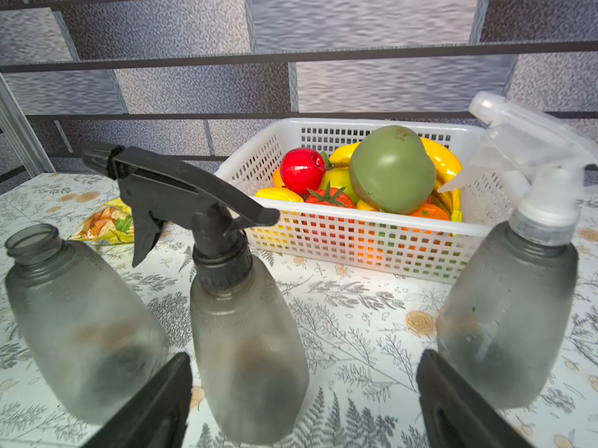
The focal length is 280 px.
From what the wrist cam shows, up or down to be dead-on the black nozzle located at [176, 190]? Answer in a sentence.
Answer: Nudge it up.
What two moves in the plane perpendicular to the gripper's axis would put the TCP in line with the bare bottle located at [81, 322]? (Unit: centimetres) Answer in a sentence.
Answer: Move 15.2 cm left and 6.3 cm down.
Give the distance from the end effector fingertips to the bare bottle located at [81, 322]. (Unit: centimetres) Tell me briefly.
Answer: Looks like 18.1 cm.
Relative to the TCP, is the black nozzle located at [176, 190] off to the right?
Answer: Nope.
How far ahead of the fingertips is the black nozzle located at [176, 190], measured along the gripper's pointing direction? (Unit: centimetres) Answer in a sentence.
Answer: It's 5.6 cm.
